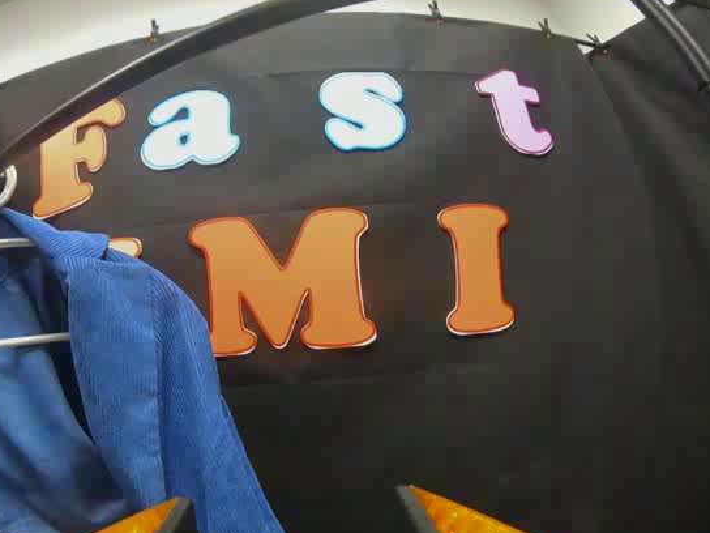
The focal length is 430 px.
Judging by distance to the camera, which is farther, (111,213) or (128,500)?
(111,213)

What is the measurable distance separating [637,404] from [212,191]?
130.3 cm

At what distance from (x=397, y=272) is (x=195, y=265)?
1.431 feet

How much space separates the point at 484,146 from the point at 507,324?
49.0 cm

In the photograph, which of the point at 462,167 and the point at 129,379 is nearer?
the point at 129,379

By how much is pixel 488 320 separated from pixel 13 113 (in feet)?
4.630

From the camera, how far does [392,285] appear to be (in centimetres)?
90.6

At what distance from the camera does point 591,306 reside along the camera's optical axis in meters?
0.966

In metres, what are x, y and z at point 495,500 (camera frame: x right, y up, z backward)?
(0.392, -0.652, -0.875)

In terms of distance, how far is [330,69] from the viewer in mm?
968

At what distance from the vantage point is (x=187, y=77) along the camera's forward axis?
0.913 m

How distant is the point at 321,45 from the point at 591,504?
1641mm

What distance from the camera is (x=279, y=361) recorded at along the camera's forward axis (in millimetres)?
845

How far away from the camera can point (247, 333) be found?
0.840 m

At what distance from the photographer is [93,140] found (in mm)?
851

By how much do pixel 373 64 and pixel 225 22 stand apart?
920 mm

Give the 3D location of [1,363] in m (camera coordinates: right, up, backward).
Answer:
(-0.341, -0.097, -0.290)

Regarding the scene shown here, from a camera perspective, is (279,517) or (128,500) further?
(279,517)

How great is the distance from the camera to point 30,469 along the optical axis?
0.277 m

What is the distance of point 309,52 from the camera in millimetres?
972

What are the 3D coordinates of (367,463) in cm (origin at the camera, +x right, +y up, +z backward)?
(4.3, -49.4, -84.5)
